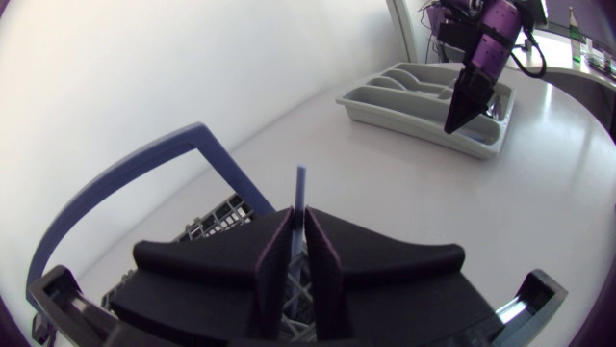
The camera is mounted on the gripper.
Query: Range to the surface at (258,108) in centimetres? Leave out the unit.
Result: 64.0
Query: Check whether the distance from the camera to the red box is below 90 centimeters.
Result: can't see any red box
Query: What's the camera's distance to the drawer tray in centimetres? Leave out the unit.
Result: 44.6
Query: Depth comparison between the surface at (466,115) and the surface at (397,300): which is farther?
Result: surface at (466,115)
